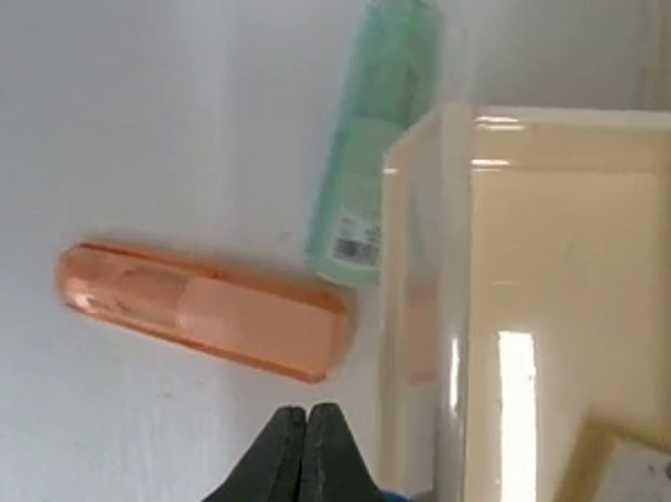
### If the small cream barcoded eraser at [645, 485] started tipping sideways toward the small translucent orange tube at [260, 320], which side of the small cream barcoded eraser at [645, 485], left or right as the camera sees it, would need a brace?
left

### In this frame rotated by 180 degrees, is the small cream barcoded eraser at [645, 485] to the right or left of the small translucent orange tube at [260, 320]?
left

